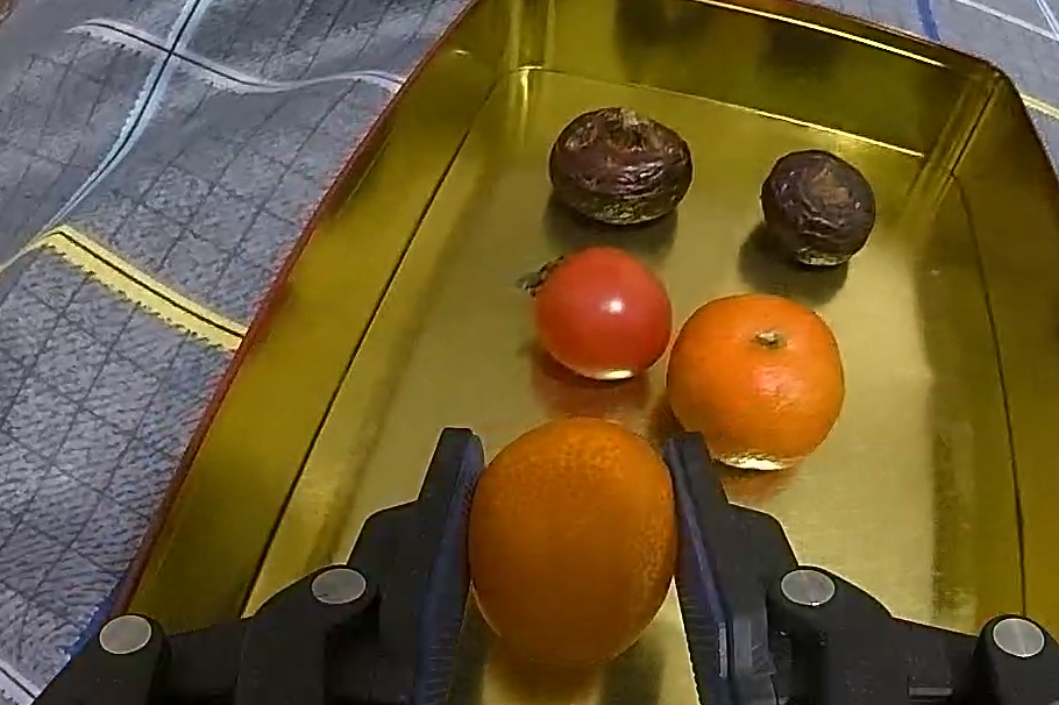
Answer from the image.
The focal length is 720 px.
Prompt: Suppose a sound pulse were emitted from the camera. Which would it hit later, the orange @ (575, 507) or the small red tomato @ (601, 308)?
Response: the small red tomato

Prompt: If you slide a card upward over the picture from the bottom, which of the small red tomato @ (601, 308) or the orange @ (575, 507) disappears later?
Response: the small red tomato

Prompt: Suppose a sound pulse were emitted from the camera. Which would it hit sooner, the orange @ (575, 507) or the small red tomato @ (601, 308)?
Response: the orange

